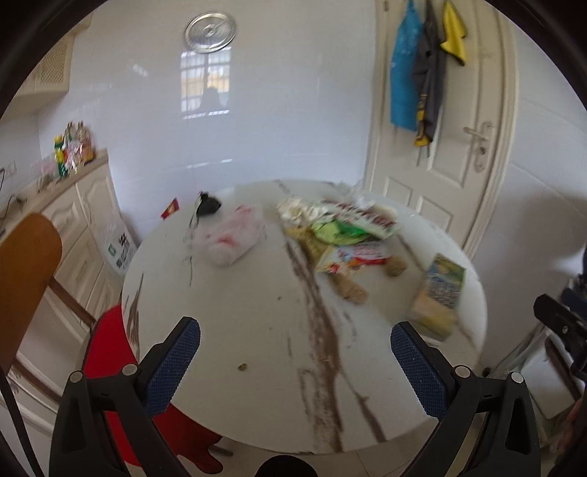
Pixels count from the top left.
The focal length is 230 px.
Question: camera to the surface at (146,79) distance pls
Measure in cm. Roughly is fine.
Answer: Roughly 82 cm.

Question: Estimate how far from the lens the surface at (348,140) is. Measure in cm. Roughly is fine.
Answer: Roughly 152 cm.

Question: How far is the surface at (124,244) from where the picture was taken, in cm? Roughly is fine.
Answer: Roughly 118 cm.

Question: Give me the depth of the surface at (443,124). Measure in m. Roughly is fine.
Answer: Roughly 0.89 m.

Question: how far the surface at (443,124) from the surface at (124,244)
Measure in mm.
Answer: Roughly 1940 mm.

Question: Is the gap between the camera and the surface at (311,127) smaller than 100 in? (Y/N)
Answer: Y.

